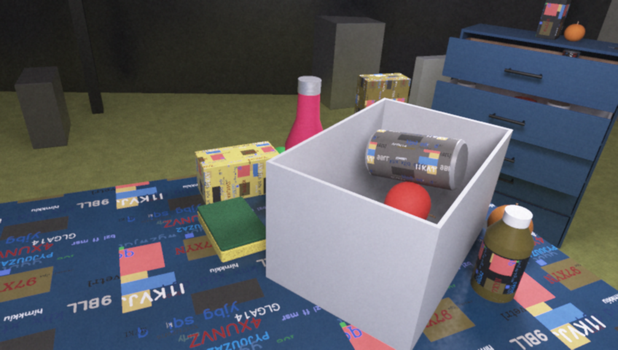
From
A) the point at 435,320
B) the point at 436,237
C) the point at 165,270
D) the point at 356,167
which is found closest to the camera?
the point at 436,237

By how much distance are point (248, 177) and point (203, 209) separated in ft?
0.33

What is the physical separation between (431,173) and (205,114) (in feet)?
8.17

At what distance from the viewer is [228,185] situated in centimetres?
68.4

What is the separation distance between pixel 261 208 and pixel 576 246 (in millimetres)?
1608

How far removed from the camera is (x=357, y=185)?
696 mm

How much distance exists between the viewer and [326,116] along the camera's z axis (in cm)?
292.0

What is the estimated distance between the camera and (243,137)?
2533 mm

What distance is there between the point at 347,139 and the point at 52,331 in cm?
43.2

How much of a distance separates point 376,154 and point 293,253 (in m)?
0.17

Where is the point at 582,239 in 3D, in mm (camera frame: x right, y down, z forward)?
(1172, 276, 1785)

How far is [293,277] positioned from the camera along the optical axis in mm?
514

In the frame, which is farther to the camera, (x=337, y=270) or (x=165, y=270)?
(x=165, y=270)

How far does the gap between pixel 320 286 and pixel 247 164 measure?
267 millimetres

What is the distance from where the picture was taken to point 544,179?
1.50m

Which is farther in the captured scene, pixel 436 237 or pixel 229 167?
pixel 229 167

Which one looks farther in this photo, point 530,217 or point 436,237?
point 530,217

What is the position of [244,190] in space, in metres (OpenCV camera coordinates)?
(-0.109, 0.026, 0.703)

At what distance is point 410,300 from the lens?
41.9 centimetres

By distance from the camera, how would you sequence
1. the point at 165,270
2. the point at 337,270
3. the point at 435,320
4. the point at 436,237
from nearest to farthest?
1. the point at 436,237
2. the point at 337,270
3. the point at 435,320
4. the point at 165,270

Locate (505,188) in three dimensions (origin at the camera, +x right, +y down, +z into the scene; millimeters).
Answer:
(828, 57, 1758)

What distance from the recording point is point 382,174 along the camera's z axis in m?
0.57

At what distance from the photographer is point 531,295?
21.30 inches
